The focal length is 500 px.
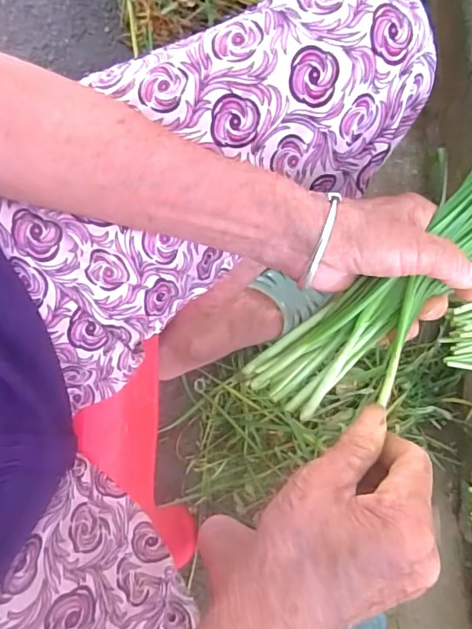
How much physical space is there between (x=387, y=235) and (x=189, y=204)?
0.356 feet

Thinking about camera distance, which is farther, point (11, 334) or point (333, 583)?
point (11, 334)

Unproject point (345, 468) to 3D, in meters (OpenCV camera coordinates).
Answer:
(0.054, 0.074, 0.242)

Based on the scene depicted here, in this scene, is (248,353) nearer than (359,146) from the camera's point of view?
No

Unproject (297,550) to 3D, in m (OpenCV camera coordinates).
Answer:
(0.027, 0.102, 0.220)

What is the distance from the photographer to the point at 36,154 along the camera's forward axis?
25.8 cm

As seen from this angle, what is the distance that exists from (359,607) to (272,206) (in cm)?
19.1

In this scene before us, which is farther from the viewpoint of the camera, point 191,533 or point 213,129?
point 191,533

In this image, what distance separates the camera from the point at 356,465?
0.802ft

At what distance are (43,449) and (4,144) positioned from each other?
0.544 feet

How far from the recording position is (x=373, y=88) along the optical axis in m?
0.296

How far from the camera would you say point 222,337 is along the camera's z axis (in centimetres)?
57.2

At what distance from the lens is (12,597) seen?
0.898ft

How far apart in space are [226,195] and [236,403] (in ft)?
1.433

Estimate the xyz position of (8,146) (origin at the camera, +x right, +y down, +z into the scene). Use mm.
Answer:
(-117, -88, 257)

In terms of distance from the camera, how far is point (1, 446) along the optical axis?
0.270 metres

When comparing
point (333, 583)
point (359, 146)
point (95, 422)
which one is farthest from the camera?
point (95, 422)

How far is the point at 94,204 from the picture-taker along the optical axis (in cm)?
27.5

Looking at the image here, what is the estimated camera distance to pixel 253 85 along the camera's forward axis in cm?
28.7

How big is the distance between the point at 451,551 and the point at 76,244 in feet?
2.003

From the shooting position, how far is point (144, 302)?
330 mm

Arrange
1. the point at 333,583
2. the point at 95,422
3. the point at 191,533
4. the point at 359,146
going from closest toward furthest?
the point at 333,583, the point at 359,146, the point at 95,422, the point at 191,533

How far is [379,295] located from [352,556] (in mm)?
144
